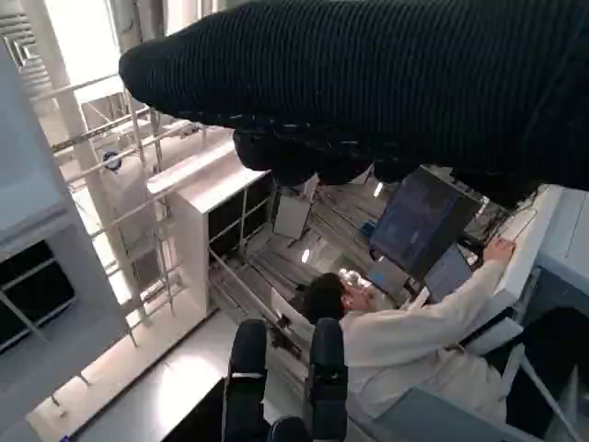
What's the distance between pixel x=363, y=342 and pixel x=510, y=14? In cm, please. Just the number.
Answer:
108.1
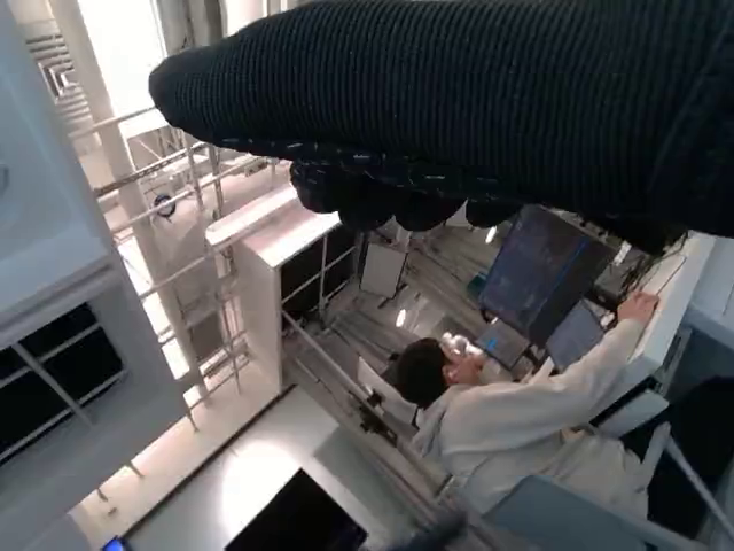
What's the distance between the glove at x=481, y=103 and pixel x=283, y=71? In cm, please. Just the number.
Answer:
3.1
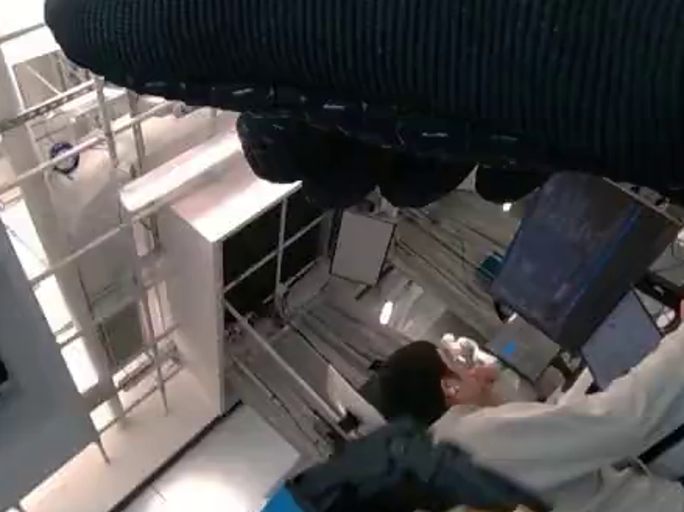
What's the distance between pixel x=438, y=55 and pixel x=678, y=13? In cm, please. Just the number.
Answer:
2.1
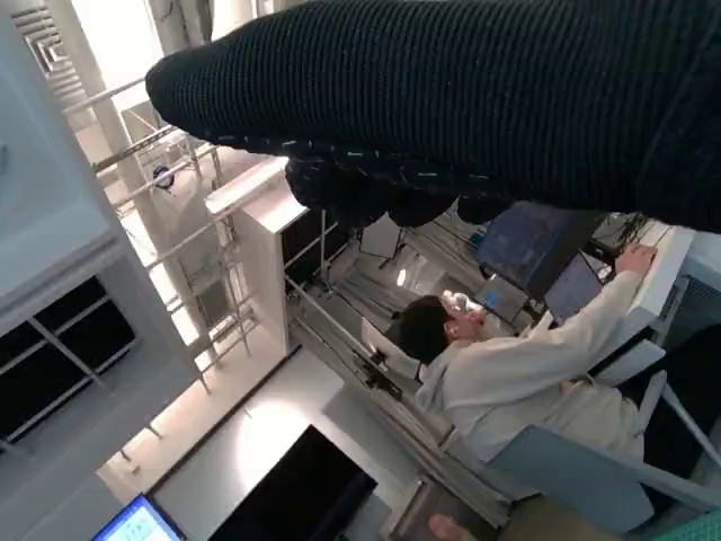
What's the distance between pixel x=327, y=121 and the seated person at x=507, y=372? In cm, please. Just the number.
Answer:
113.7
